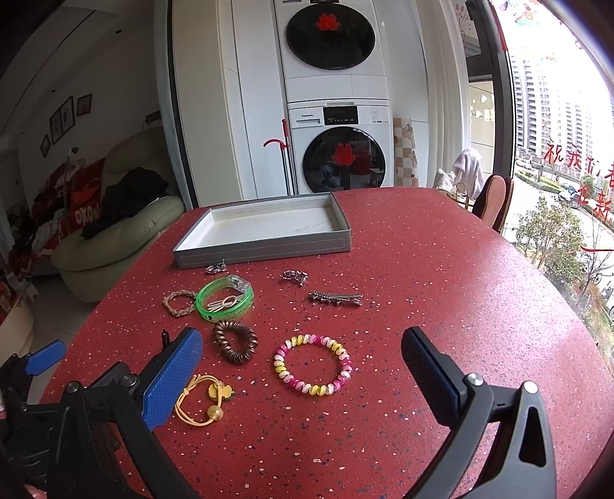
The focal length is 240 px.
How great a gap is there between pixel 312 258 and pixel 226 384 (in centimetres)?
22.1

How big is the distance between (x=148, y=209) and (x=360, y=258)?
1075mm

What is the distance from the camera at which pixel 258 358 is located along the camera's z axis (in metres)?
0.21

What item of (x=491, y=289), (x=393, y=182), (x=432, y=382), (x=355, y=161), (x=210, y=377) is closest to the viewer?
(x=432, y=382)

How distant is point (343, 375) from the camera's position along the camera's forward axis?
0.18 m

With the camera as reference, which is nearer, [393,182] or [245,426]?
[245,426]

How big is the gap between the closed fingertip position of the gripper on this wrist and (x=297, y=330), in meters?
0.12

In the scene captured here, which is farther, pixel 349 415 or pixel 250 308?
pixel 250 308

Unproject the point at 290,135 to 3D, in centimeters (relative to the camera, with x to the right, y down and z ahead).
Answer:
(-5.8, -72.6, 121.9)

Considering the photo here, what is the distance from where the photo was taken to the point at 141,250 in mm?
942

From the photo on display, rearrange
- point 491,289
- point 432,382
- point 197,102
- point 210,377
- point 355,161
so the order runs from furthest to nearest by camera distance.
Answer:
point 355,161 > point 197,102 > point 491,289 > point 210,377 > point 432,382

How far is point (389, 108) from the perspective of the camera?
1084mm

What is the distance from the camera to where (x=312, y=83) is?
40.97 inches

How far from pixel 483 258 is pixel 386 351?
0.25 metres

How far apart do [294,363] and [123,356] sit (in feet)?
0.71

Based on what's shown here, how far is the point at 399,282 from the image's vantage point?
28.5 cm

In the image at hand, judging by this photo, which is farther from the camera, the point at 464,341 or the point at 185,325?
the point at 185,325

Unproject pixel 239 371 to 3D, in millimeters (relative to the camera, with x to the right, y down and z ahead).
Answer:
(-58, 104, 202)

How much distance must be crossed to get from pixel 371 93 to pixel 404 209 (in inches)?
39.95

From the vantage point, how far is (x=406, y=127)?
1.19 metres

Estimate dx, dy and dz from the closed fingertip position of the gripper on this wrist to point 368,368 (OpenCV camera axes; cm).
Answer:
(6.0, 5.9, 6.2)

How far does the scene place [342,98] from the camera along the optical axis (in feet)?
3.53

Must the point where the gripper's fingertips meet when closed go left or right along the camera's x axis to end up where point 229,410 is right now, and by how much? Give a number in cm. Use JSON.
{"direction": "left", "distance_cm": 6.2}

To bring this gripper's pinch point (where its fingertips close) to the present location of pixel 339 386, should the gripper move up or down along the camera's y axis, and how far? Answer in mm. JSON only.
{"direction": "down", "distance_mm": 66}

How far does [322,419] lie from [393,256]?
9.99 inches

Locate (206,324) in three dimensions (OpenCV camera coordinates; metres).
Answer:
(-0.112, 0.074, 0.259)

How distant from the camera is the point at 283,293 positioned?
294mm
